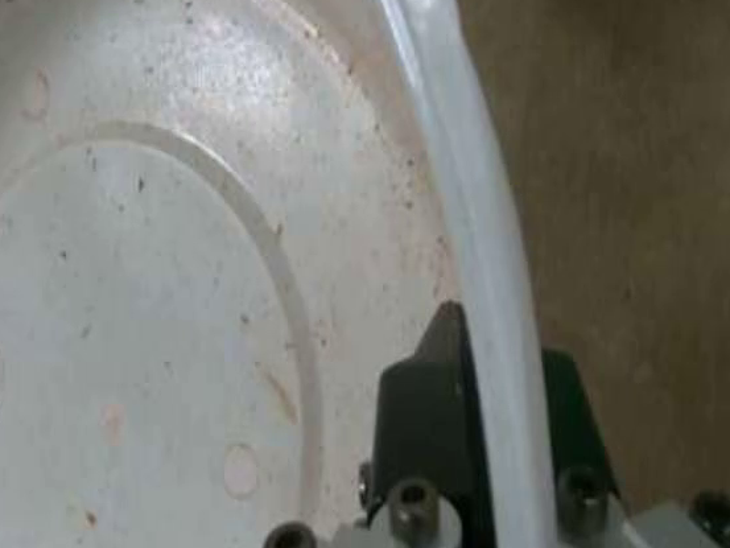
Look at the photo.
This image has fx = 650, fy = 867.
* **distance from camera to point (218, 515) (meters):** 0.177
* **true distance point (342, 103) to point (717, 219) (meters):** 0.526
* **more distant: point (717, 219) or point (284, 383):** point (717, 219)
